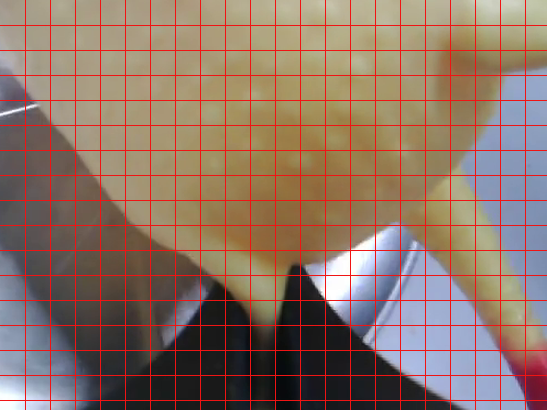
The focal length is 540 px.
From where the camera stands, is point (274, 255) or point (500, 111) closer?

Point (274, 255).

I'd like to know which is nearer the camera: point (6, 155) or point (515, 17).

Point (515, 17).

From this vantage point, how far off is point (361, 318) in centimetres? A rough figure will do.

20 cm.

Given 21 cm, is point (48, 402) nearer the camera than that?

Yes.

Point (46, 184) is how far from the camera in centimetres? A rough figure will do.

17 cm.

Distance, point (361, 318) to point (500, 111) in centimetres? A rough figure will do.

14 cm.

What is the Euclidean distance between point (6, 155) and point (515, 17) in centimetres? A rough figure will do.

16 cm.

